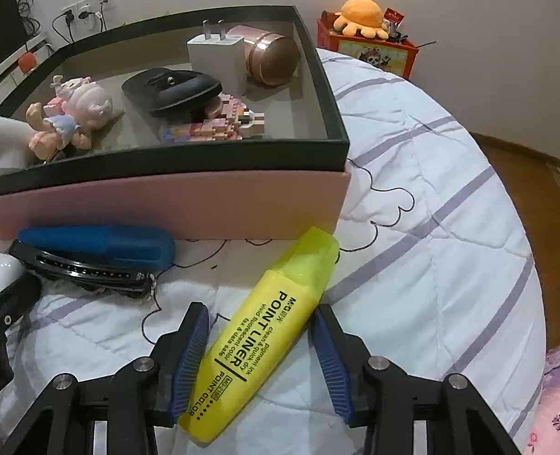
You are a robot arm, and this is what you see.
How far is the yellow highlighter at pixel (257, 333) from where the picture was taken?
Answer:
101 millimeters.
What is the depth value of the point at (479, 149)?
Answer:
193 millimeters.
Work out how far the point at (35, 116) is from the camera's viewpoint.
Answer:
119 millimeters.
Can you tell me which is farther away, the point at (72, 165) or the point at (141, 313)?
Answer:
The point at (141, 313).
